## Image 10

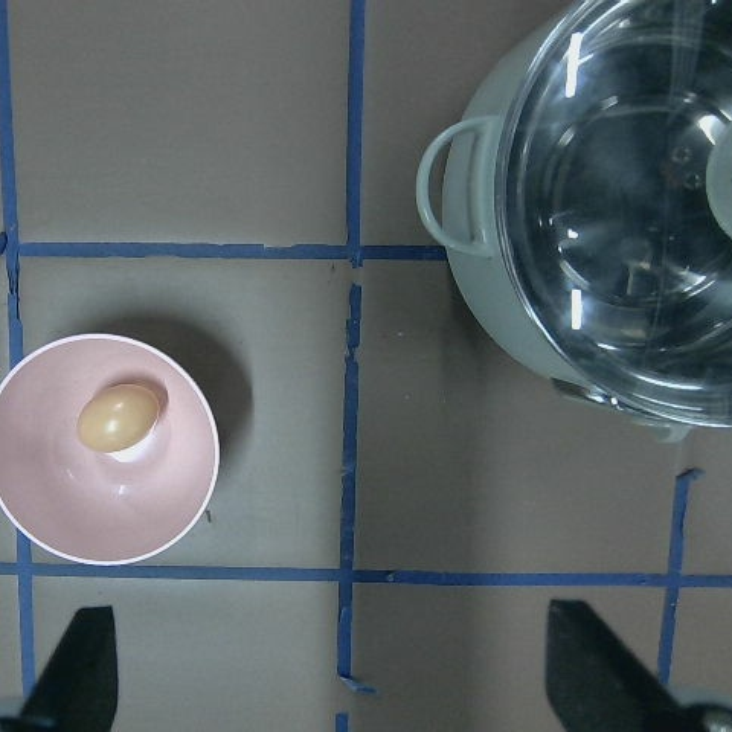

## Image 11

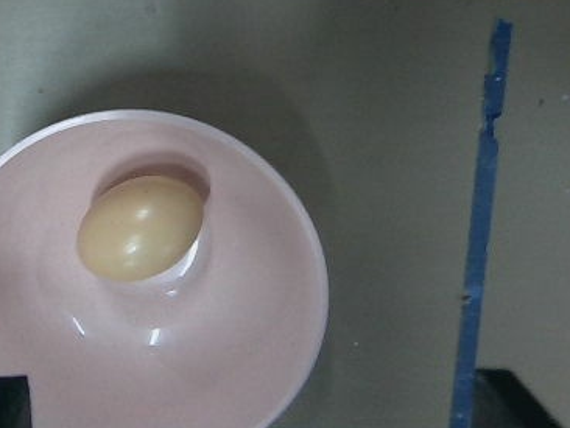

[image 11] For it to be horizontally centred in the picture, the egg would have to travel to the right.
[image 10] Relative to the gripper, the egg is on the left.
